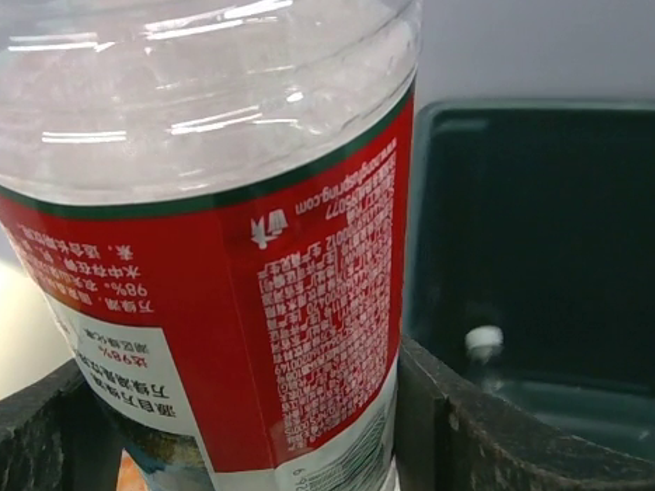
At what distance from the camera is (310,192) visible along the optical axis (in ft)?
0.23

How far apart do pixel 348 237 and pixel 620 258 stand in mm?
503

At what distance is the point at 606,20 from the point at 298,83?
39.4 centimetres

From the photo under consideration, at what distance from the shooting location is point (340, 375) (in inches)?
3.61

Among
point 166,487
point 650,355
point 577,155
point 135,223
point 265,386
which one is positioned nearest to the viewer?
point 135,223

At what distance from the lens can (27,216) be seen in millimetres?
68

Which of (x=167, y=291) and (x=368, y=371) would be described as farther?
(x=368, y=371)

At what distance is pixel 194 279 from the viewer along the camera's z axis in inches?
2.78

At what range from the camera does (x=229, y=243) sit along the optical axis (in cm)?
6.8

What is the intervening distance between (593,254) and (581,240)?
0.069 feet

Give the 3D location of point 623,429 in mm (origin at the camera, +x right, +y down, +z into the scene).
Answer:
(300, 188, 630)

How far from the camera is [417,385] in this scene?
0.382 ft

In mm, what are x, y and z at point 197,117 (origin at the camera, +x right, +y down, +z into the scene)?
(-14, -14, 65)

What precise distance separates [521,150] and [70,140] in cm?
43.1

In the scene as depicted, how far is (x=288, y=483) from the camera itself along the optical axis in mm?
102

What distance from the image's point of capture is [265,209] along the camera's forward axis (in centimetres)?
6.7

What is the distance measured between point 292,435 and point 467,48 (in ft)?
1.24

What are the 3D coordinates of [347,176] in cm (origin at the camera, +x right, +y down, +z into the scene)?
(0.2, -0.8, 7.1)

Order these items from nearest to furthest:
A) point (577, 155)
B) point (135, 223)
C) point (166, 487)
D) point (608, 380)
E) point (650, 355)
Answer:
point (135, 223), point (166, 487), point (577, 155), point (650, 355), point (608, 380)

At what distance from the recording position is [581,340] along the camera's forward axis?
60.3cm

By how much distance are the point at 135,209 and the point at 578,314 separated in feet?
1.89

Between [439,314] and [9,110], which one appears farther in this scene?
[439,314]

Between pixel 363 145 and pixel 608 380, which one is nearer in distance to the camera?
pixel 363 145
